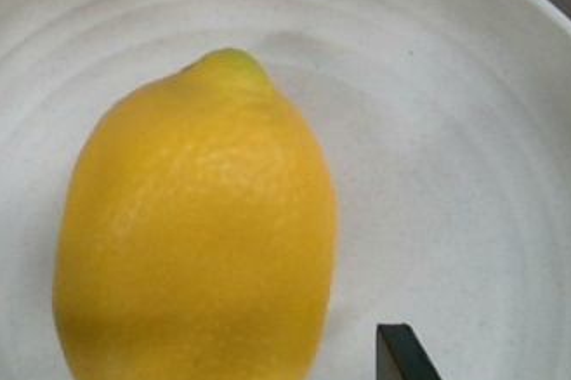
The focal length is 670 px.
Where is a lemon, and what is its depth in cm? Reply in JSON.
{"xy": [195, 255], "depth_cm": 13.0}
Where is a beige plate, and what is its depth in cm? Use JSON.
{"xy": [531, 195], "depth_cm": 17.0}
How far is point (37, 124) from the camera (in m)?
0.174
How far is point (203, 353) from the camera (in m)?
0.132
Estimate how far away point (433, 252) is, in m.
0.178
